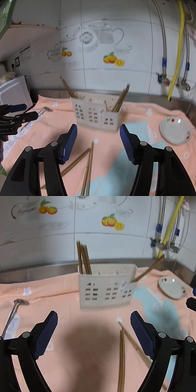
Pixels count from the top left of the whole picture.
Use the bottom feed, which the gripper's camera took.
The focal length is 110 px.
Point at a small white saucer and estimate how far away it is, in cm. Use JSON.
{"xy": [173, 288], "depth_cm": 48.3}
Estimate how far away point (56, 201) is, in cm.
27.2
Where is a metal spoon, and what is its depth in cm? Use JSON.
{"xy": [9, 317], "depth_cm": 27.1}
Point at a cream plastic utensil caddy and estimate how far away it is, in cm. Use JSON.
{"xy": [105, 289], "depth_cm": 32.1}
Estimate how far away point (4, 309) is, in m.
0.289
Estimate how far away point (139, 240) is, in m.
0.443
